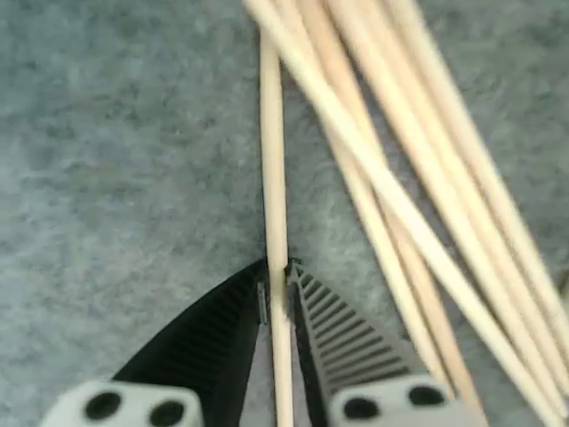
Q: Let me know the depth of the single wooden chopstick at pixel 271,133.
A: Depth: 0.10 metres.
Q: At what distance from the camera does the spot at 75,327 appear?
A: Somewhere near 0.13 metres.
Q: Depth of the spot at 120,309 from the viewer?
A: I'd estimate 0.13 metres.
Q: Let me know the depth of the spot at 235,28.
A: Somewhere near 0.09 metres.
Q: Tell me how far it is between the spot at 331,243 and the spot at 235,28.
A: Around 0.06 metres, point to point.
Q: In this picture, how far from the camera is the spot at 193,397?
A: Approximately 0.07 metres.
Q: For this image, determine the depth of the spot at 3,340.
A: It's about 0.14 metres away.
